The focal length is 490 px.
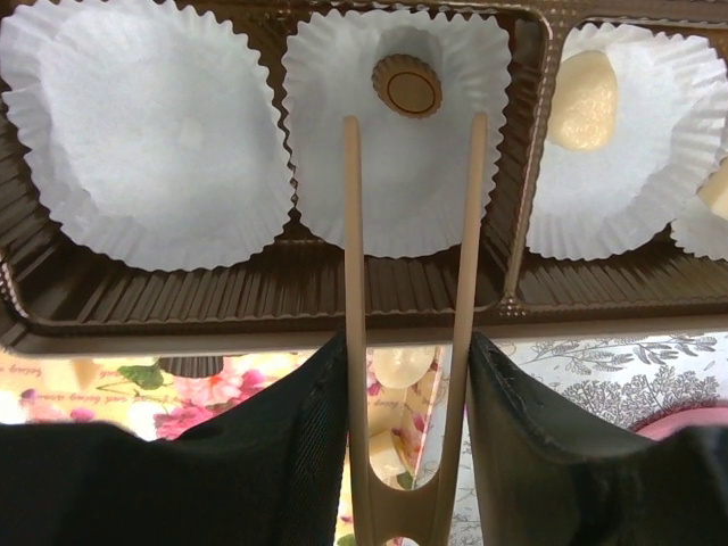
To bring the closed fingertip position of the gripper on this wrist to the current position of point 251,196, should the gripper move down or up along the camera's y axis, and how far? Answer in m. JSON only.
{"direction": "up", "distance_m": 0.048}

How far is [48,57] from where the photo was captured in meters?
0.155

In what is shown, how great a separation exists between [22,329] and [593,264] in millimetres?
198

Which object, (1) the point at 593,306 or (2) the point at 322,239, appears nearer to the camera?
(1) the point at 593,306

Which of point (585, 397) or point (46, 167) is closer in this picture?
point (46, 167)

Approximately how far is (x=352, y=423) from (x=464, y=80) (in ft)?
0.371

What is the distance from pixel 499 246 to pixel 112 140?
0.136 metres

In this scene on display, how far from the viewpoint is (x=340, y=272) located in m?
0.185

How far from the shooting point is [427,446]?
27.3 cm

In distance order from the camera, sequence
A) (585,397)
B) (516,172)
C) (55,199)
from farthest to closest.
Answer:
(585,397) > (55,199) > (516,172)

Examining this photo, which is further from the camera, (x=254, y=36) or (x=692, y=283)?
(x=692, y=283)

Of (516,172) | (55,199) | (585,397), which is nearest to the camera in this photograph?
(516,172)

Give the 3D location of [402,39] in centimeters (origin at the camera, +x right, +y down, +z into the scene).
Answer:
(1.2, -7.3, 15.4)

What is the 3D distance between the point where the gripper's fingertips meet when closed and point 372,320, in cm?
2.0

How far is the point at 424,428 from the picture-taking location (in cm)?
24.1

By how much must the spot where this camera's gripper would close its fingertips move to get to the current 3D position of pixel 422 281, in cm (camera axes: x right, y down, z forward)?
(0.8, -1.7, 3.1)

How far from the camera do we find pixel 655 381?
260 millimetres

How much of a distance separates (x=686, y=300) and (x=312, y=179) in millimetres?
145

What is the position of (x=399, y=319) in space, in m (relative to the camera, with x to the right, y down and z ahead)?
(0.012, 0.016, 0.166)

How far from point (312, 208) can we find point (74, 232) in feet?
0.260

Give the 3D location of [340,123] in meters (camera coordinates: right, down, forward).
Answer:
(-0.008, -0.052, 0.173)

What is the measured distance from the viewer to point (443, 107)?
17.2 cm

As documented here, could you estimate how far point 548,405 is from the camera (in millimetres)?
84

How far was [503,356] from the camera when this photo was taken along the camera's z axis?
0.114m

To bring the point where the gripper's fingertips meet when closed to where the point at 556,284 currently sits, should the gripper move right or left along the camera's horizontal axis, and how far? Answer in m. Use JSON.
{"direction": "right", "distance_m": 0.058}

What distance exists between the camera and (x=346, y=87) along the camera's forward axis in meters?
0.167

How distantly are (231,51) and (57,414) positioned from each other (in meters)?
0.186
